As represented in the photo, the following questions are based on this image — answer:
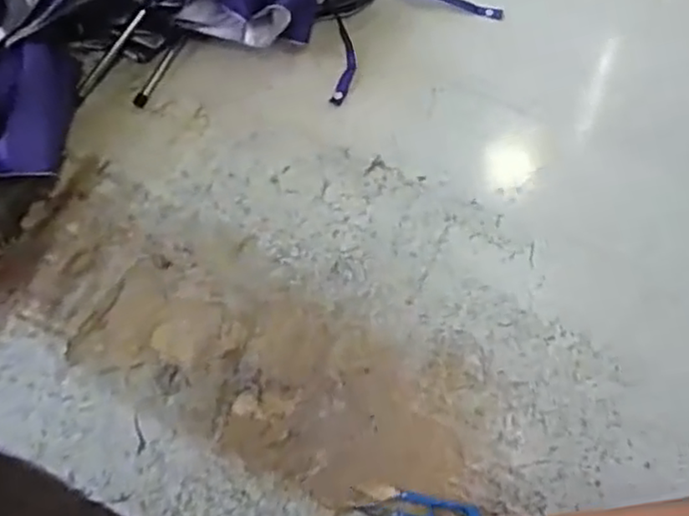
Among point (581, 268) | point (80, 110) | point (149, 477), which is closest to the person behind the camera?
point (149, 477)

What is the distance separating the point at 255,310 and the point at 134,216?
0.17 metres

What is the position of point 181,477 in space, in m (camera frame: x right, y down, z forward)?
(-0.140, 0.189, 0.637)

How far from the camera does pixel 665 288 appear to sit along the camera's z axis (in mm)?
682

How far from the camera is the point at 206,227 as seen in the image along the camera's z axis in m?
0.73

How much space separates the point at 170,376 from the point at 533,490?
0.35m

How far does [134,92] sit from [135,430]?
0.38m

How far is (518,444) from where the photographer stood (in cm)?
63.9

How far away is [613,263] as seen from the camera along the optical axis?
2.309 ft

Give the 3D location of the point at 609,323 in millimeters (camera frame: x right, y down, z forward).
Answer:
(273, 65, 674)

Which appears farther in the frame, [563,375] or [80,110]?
[80,110]

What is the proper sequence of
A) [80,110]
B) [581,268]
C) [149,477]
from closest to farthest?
[149,477] → [581,268] → [80,110]

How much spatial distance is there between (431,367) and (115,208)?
1.218 ft

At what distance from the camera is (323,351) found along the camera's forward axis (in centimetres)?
67.5

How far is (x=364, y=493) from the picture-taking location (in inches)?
24.58

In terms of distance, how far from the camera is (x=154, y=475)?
637 mm

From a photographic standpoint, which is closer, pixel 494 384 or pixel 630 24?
pixel 494 384

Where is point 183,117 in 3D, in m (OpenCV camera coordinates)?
(-0.185, -0.167, 0.781)

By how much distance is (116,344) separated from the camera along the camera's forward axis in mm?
687

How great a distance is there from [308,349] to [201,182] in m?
0.22

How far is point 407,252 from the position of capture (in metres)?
0.71

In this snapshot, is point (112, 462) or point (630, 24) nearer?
point (112, 462)

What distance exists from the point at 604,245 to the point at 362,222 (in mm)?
266
